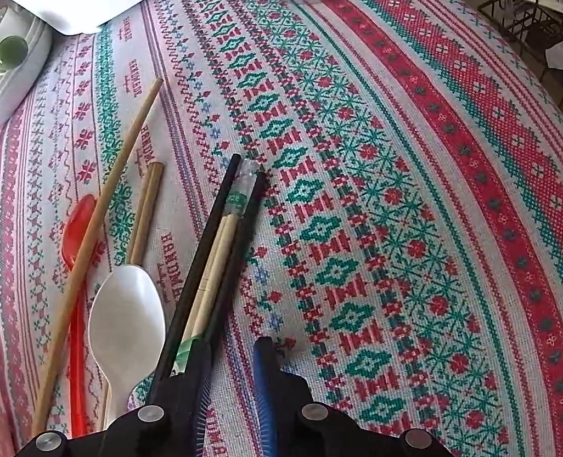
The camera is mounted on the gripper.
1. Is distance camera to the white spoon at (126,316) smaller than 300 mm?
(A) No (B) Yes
(B)
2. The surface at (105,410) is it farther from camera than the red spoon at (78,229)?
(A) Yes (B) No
(B)
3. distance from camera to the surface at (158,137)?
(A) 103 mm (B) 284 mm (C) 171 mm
(C)
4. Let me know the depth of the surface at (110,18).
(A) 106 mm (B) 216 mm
(B)
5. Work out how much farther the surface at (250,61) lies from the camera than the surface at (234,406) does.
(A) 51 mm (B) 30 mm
(A)
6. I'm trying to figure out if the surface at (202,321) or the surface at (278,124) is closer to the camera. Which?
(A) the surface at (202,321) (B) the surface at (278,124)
(A)
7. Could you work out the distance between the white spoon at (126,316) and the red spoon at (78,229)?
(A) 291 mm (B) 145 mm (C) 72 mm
(C)
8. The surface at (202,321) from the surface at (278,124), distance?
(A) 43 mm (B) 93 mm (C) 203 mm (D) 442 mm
(B)
